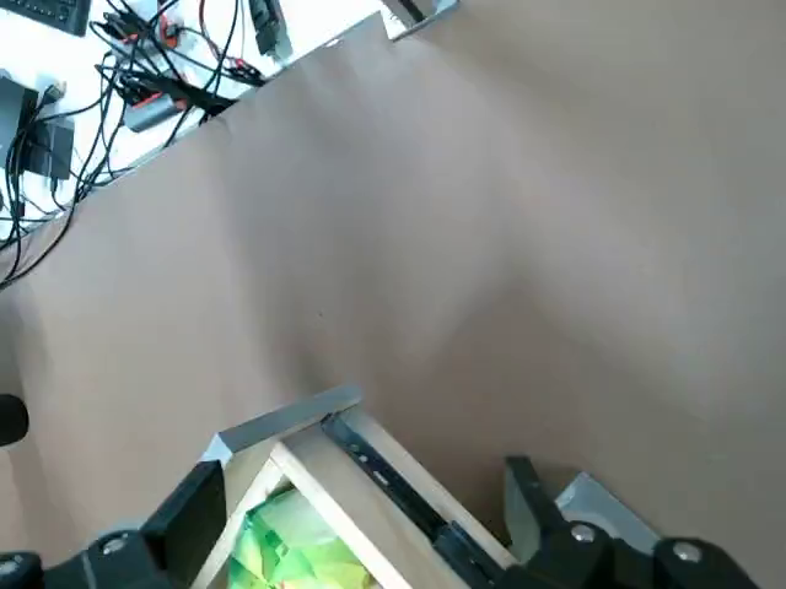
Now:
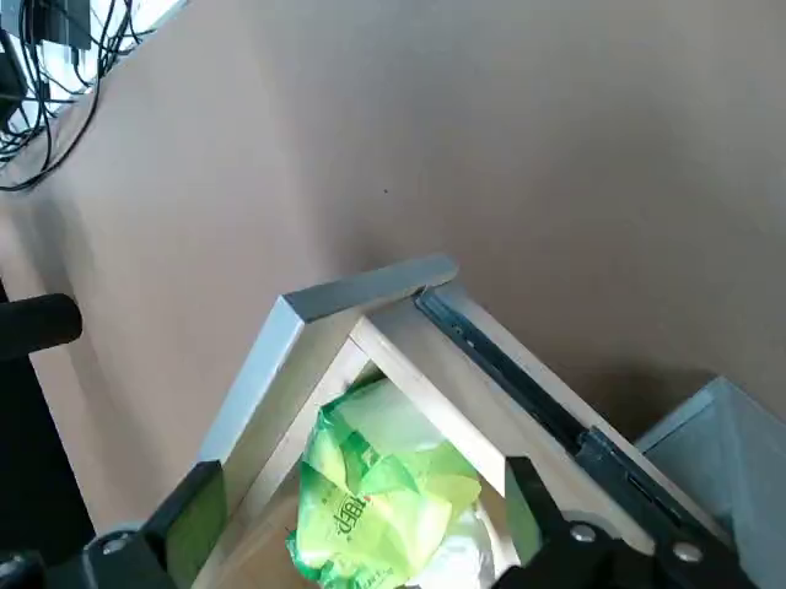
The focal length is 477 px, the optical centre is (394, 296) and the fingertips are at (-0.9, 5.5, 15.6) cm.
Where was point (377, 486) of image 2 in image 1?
[285, 573]
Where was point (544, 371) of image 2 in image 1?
[423, 475]
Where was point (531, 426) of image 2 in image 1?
[404, 524]
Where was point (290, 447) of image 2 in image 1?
[223, 545]
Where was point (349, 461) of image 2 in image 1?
[265, 555]
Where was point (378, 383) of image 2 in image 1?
[291, 491]
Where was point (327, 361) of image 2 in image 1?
[251, 477]
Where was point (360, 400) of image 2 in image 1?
[276, 506]
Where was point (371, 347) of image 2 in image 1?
[285, 465]
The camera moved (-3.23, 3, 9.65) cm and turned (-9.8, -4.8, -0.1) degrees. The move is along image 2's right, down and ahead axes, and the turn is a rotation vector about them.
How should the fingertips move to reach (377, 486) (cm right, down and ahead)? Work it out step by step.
In image 1: (285, 573)
Lens distortion: small
Without the rotation = (285, 573) rotated by (9.8, 4.8, 0.1) degrees = (333, 470)
Shift in x = 333 − 377 = -44 px
Pixels from centre = 333 − 394 = -61 px
Depth = (focal length × move right − pixels from centre × move ahead) ÷ shift = (477 × (-3.23) − (-61) × 9.65) ÷ (-44) = (-1540.71 − (-588.65)) ÷ (-44) = -952.06 ÷ (-44) = 21.6 cm
Right of the camera = (x − centre x) × depth ÷ focal length = (377 − 394) × 21.6 ÷ 477 = -0.8 cm
Down from the camera = (y − centre y) × depth ÷ focal length = (486 − 296) × 21.6 ÷ 477 = 8.6 cm
Offset = (right, down, depth) − fingertips = (-0.8, 8.6, 21.6) − (-0.9, 5.5, 15.6) = (0.1, 3.1, 6.0) cm
Between the fingers? no
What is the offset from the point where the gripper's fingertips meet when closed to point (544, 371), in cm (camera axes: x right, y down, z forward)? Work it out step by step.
In image 1: (423, 475)
Lens distortion: small
Without the rotation = (423, 475) rotated by (9.8, 4.8, 0.1) degrees = (461, 388)
Shift in x = 461 − 544 = -83 px
Pixels from centre = 461 − 394 = 67 px
Depth = (focal length × move right − pixels from centre × move ahead) ÷ shift = (477 × (-3.23) − 67 × 9.65) ÷ (-83) = (-1540.71 − 646.55) ÷ (-83) = -2187.26 ÷ (-83) = 26.4 cm
Right of the camera = (x − centre x) × depth ÷ focal length = (544 − 394) × 26.4 ÷ 477 = 8.3 cm
Down from the camera = (y − centre y) × depth ÷ focal length = (371 − 296) × 26.4 ÷ 477 = 4.2 cm
Offset = (right, down, depth) − fingertips = (8.3, 4.2, 26.4) − (-0.9, 5.5, 15.6) = (9.2, -1.3, 10.8) cm
Between the fingers? no
